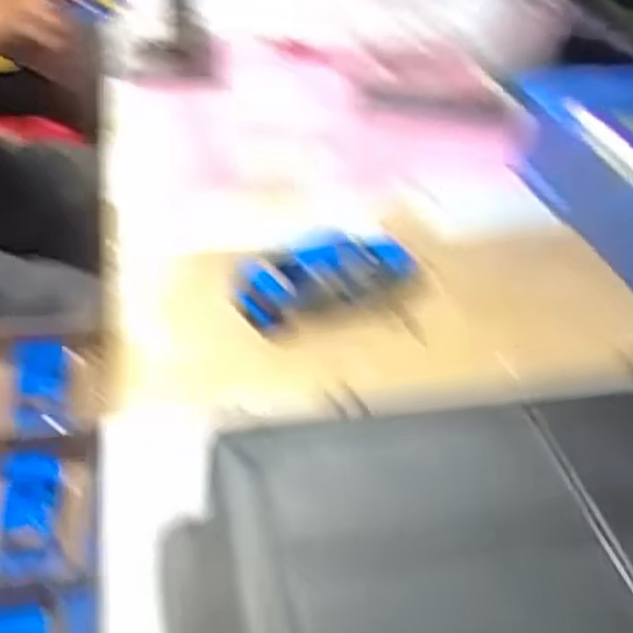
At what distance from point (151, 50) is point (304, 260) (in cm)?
48.9

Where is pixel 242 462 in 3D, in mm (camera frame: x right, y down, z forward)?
(-29, 57, 321)

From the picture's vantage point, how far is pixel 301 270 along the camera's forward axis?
21.93 inches

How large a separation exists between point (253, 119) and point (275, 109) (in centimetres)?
3.2

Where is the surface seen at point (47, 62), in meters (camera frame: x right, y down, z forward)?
(-0.453, -0.429, 1.355)

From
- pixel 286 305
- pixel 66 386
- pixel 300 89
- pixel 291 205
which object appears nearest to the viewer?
pixel 286 305

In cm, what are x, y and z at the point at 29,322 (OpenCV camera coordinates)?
(-29.4, 0.6, 83.9)

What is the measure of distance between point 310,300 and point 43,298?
0.469m

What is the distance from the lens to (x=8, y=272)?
912 millimetres

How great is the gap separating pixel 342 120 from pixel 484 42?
7.93 inches

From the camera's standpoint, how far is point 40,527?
664mm

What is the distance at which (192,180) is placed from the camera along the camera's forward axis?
0.708 m

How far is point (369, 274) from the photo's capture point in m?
0.572

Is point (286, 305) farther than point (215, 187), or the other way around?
point (215, 187)

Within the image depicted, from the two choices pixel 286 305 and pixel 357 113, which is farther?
pixel 357 113

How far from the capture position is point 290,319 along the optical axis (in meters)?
0.545

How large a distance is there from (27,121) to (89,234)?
37.2cm

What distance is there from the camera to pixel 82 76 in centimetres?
138.5

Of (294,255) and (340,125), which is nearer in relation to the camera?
(294,255)

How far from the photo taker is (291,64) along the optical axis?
0.957 m

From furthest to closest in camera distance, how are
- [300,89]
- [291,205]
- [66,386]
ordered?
[300,89] → [66,386] → [291,205]

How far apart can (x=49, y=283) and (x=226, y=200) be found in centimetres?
31.9

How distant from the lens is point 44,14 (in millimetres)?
788
